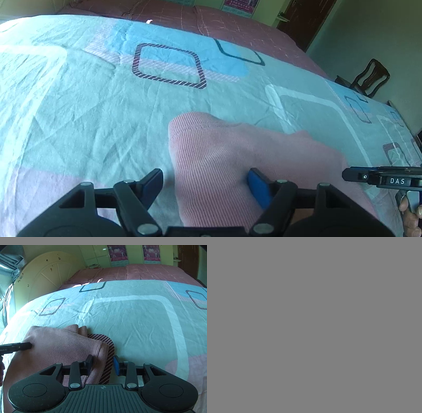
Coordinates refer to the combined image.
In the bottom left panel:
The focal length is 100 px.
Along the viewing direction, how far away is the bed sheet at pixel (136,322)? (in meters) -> 0.195m.
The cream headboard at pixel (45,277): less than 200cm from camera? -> Yep.
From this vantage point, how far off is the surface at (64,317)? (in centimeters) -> 26.9cm.
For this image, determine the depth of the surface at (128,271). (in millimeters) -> 1076mm.
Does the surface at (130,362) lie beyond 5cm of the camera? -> Yep.
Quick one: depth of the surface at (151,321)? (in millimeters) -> 186mm.
